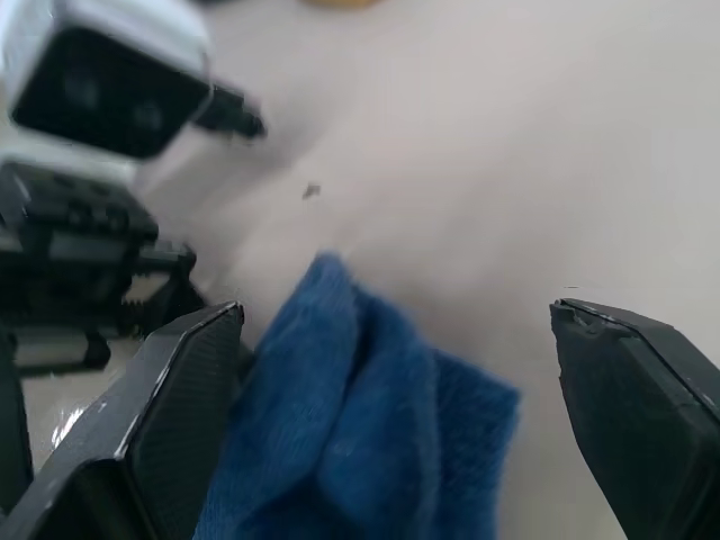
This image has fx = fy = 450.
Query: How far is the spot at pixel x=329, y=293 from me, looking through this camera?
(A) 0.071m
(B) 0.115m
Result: B
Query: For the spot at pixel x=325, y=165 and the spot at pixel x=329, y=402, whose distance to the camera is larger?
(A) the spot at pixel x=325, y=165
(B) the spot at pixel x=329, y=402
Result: A
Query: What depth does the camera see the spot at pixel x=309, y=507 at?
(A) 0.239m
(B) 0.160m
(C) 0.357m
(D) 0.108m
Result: D
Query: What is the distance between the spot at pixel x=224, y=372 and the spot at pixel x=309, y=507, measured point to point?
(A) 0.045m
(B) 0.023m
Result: A
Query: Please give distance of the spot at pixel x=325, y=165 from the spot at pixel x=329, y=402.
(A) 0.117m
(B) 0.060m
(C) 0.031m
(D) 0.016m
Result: A
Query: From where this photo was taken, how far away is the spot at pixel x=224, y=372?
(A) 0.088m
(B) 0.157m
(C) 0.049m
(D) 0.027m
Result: A
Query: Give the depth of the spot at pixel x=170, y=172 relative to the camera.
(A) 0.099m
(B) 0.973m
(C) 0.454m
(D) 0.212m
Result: D
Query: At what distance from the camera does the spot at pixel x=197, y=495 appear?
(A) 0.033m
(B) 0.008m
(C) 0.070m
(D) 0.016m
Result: C
